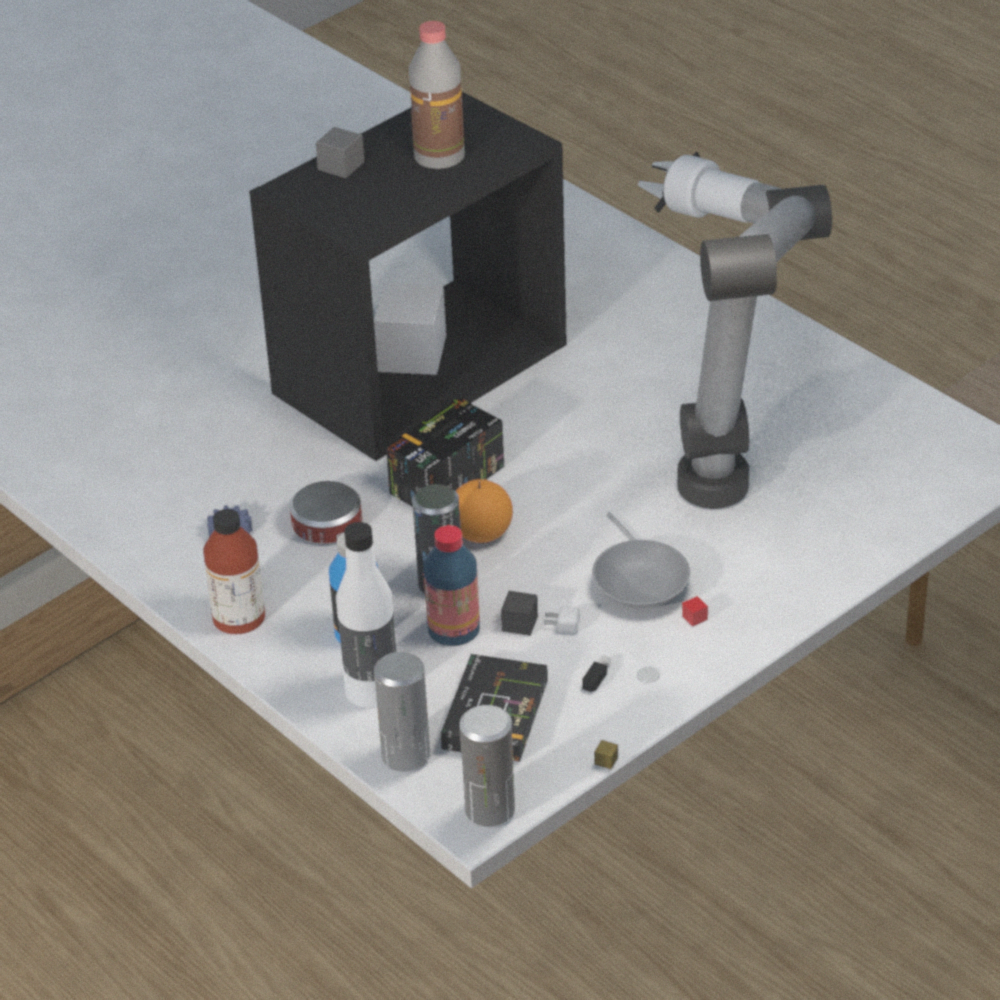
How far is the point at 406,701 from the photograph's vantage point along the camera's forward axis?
2.774m

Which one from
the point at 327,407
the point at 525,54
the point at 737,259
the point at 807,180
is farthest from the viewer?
the point at 525,54

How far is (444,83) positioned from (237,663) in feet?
2.389

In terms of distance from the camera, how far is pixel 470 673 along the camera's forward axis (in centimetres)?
292.2

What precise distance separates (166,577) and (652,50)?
9.544 ft

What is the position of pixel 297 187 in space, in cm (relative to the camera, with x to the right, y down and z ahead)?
(-24.3, -37.5, 317.8)

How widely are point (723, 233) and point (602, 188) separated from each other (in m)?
0.288

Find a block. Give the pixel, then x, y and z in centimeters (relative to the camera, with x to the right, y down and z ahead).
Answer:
[695, 611], at (22.1, 12.6, 299.5)

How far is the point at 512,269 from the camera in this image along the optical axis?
3.413m

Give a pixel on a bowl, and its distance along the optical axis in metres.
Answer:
(641, 573), 3.074 metres

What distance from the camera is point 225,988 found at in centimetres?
374.9

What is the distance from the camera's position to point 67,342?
3471mm

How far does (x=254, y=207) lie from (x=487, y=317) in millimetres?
407

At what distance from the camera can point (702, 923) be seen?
12.506 ft

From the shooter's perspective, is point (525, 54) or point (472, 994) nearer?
point (472, 994)

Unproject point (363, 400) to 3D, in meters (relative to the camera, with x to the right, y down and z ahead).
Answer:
(-0.165, -0.121, 3.209)

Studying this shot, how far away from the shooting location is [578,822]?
397.3cm

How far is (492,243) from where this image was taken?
3419mm

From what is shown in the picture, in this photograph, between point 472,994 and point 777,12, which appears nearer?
point 472,994
